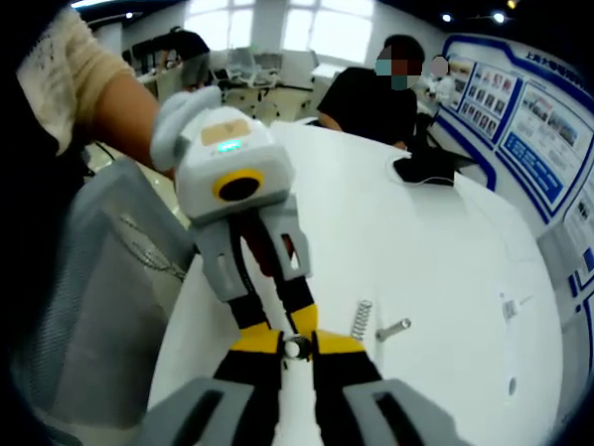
Query: Tell which is farther away: the spot at pixel x=280, y=69 or the spot at pixel x=462, y=258.
Result: The spot at pixel x=280, y=69.
Query: Estimate depth: the spot at pixel x=353, y=345.
Result: Approximately 79 mm.
Query: Find the depth of the spot at pixel x=316, y=59.
Result: Approximately 2520 mm.
Query: Say which is more distant from the camera: the spot at pixel x=213, y=356 or the spot at pixel x=323, y=327.
Result: The spot at pixel x=323, y=327.
Query: Depth reading at the spot at pixel x=449, y=254?
Result: Approximately 320 mm.
Query: How far would I have to move to get from the spot at pixel x=449, y=254 to the spot at pixel x=323, y=327 in a straight line?
Result: Approximately 288 mm.
